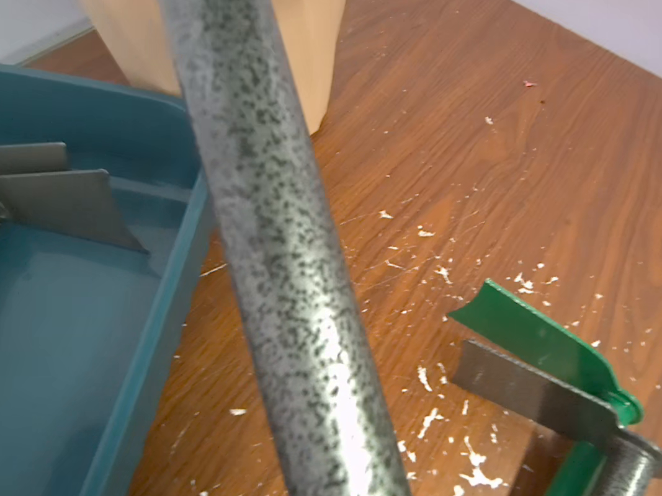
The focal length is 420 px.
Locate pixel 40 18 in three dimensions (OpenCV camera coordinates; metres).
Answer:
(-0.275, -0.206, 0.472)

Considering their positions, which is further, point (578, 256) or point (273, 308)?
point (578, 256)

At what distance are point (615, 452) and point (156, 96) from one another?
1.124ft

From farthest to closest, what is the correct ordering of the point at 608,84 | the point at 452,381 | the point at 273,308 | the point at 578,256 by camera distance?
the point at 608,84 > the point at 578,256 > the point at 452,381 > the point at 273,308

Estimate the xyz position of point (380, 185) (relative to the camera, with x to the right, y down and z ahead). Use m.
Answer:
(0.046, -0.049, 0.369)

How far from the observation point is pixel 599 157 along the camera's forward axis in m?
0.397

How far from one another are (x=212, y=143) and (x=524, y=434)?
10.29 inches

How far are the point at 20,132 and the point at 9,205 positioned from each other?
5.6cm

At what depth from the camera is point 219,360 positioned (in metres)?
0.282

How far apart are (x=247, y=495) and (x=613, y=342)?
276 millimetres

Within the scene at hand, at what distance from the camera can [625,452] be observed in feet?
0.639

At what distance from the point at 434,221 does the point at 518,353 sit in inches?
4.98

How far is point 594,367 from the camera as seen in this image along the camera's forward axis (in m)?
0.232

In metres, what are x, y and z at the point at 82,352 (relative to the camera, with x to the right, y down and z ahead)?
(-0.154, 0.063, 0.286)

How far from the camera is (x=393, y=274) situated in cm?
32.1

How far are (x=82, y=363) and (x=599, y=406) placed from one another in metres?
0.303

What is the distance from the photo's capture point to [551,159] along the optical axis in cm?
39.4

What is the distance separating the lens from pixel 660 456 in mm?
185

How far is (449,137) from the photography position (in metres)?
0.405

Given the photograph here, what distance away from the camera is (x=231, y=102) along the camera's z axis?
88mm

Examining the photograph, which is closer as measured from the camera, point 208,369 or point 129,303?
point 208,369

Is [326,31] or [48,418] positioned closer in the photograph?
[48,418]

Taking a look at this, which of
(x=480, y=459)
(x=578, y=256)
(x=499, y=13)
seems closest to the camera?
(x=480, y=459)
